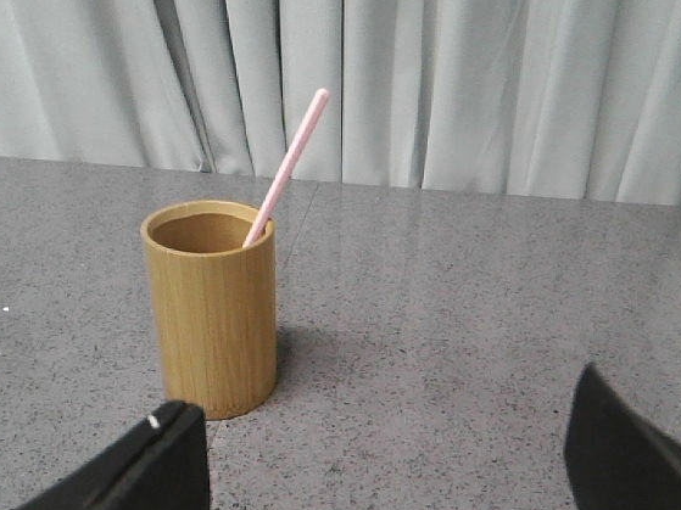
Q: How long is a straight line from the fingertips to the pale pink chopstick seen at x=322, y=95, in centimeters?
A: 30.7cm
Q: How far forward must the end effector still travel before its fingertips draw level with the tan bamboo holder seen at x=211, y=284, in centimeters?
A: 24.1cm
Q: Side of the tan bamboo holder seen at x=211, y=284 with respect to the end effector: left or right?
A: Left
